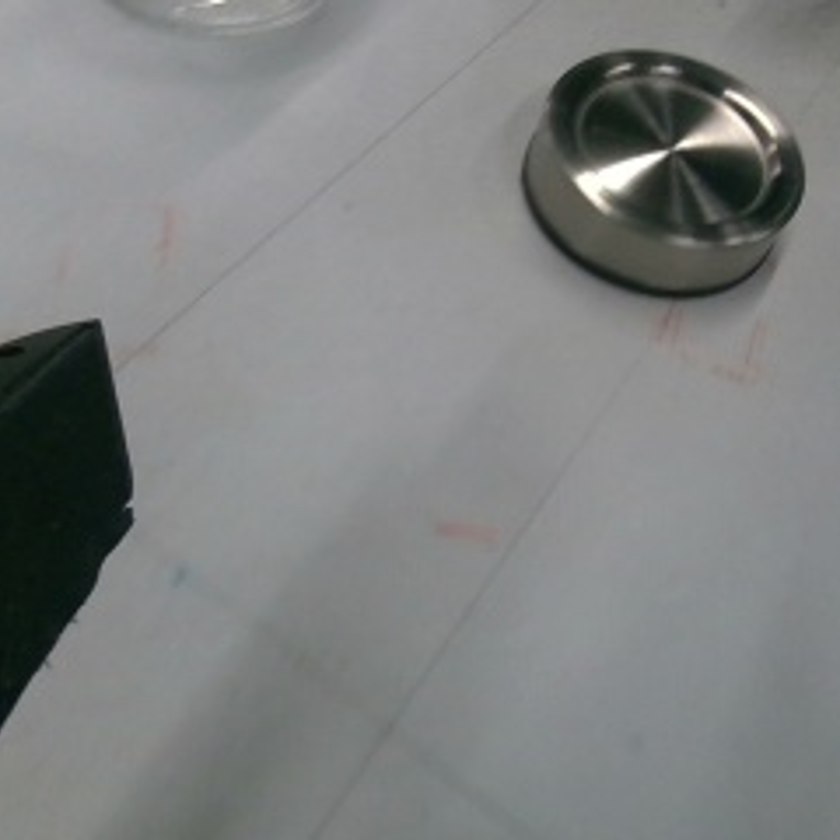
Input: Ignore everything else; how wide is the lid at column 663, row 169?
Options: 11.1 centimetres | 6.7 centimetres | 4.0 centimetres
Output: 6.7 centimetres
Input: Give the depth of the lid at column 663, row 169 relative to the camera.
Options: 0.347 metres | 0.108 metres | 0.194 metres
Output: 0.194 metres
